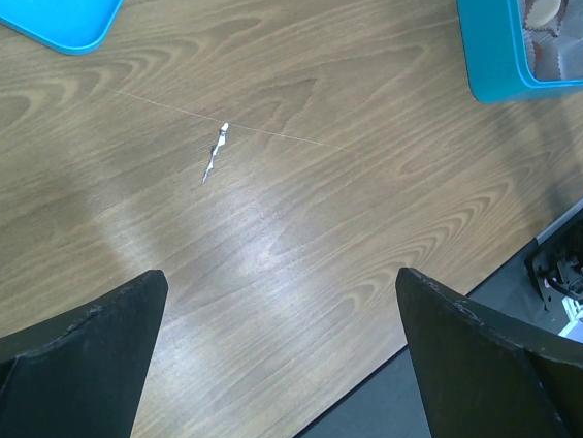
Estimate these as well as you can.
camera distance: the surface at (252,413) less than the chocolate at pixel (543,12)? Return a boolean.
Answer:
True
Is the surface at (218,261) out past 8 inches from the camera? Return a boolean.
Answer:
True
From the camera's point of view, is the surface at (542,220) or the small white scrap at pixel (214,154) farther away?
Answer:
surface at (542,220)
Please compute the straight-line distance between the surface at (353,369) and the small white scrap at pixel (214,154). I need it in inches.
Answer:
8.4
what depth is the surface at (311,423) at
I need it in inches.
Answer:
12.8
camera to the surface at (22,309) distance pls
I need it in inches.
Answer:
9.3
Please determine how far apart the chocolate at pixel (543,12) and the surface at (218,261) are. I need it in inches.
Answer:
17.0
